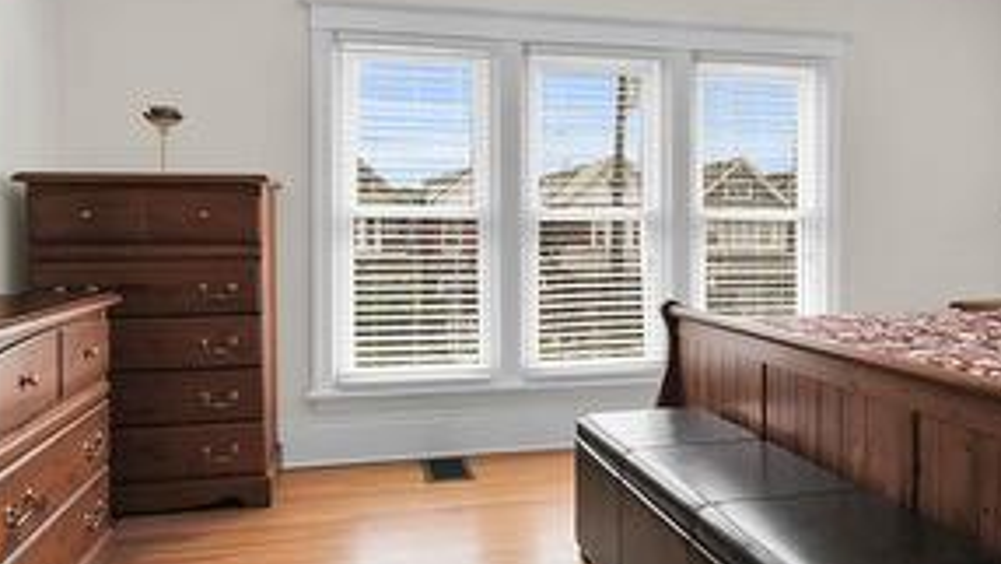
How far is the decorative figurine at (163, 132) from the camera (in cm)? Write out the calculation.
Endpoints: (147, 106), (167, 170)
Actual span ≈ 26.9 cm
Span in the image = √((167 − 147)² + (170 − 106)²) = 67 px
Focal length ≈ 810 px
Distance from the camera = focal length × actual span ÷ span in the image = 810 × 26.9 ÷ 67 = 325.2 cm
